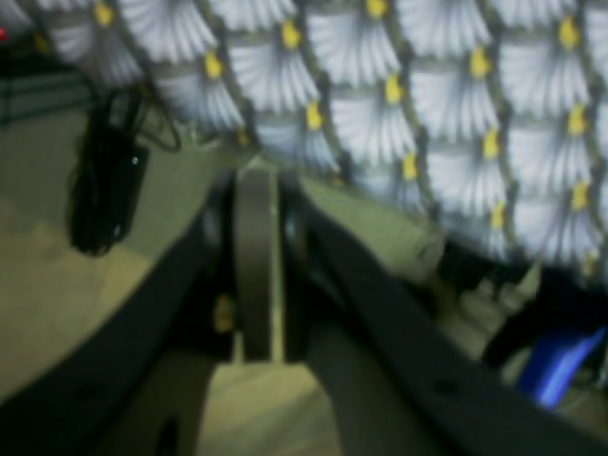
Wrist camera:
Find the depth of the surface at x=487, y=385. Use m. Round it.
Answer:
0.06 metres
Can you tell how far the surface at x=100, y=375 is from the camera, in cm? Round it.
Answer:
6 centimetres
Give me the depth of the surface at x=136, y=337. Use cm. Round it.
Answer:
6 centimetres
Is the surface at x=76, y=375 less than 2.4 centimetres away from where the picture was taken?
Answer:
No
